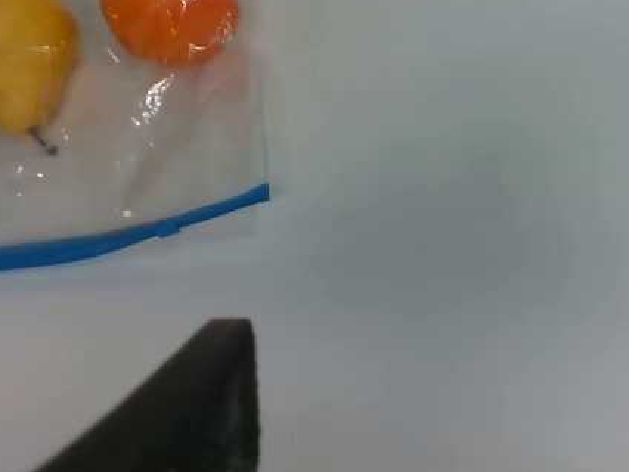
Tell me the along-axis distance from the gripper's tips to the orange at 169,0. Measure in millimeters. 373 mm
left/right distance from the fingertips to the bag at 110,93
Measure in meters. left: 0.18 m
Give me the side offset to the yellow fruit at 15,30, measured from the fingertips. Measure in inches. left: 9 in
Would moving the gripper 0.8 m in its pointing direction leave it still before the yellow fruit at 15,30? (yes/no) no
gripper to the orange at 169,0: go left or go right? left
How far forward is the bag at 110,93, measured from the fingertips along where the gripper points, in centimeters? 39 cm
